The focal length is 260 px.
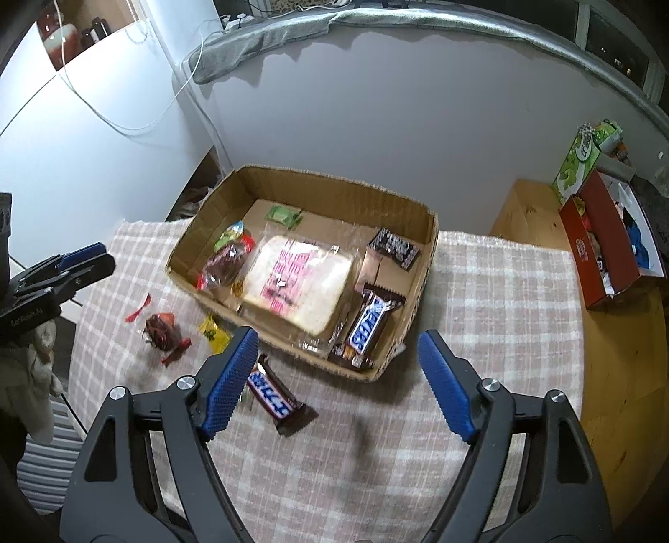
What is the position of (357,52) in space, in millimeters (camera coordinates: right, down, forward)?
(48, -466, 423)

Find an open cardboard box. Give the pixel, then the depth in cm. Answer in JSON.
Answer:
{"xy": [335, 188], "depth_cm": 27.4}

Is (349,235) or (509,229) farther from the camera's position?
(509,229)

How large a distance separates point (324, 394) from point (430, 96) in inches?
24.65

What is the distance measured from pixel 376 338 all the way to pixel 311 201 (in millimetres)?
178

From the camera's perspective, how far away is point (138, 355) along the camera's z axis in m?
0.268

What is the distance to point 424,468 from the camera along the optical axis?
16.9 cm

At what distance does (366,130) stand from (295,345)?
1.943ft

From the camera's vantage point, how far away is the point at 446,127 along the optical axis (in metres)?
0.548

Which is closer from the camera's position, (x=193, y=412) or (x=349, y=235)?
(x=193, y=412)

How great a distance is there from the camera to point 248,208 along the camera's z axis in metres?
0.346

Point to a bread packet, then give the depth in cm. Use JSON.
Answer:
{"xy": [301, 284], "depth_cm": 23.4}

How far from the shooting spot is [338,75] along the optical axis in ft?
1.591

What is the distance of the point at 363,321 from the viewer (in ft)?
0.733

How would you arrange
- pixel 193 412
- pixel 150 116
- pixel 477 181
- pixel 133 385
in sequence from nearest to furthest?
pixel 193 412 < pixel 133 385 < pixel 150 116 < pixel 477 181

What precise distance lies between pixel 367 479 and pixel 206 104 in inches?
34.77

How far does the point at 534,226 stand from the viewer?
53.1 centimetres

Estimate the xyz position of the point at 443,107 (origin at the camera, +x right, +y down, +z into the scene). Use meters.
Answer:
(0.261, -0.379, 0.499)

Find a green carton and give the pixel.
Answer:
(586, 163)

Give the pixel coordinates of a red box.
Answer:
(606, 251)

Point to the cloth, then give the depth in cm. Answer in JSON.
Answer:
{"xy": [502, 293], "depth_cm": 23.7}

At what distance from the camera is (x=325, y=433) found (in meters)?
0.203
